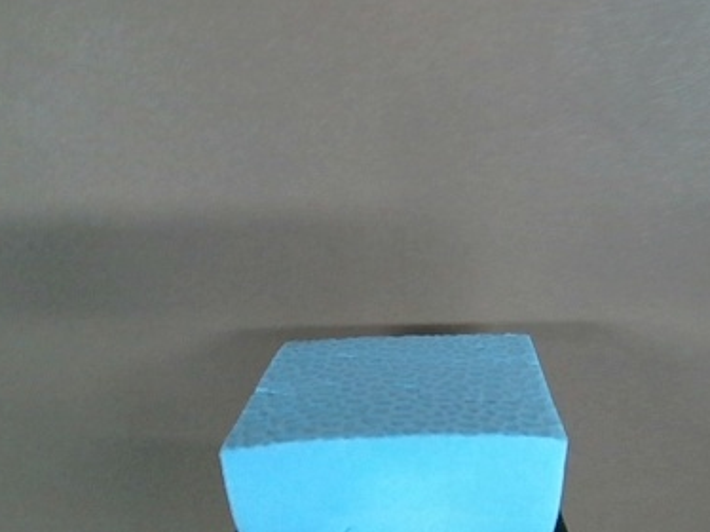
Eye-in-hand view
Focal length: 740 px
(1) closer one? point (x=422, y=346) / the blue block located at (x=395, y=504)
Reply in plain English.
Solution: The blue block located at (x=395, y=504), it seems.
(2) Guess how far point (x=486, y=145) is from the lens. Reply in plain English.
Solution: Its depth is about 21.0 cm.
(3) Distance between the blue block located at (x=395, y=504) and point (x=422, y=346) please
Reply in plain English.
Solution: About 4.9 cm, straight-line.
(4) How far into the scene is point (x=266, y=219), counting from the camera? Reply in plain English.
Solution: Approximately 22.2 cm.
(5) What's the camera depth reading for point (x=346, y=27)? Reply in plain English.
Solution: Point (x=346, y=27) sits about 21.1 cm away.
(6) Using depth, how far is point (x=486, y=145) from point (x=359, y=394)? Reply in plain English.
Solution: Just about 9.8 cm.
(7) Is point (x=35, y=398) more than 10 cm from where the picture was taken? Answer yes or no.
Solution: yes
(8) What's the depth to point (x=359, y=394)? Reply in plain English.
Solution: The camera is 14.2 cm from point (x=359, y=394).
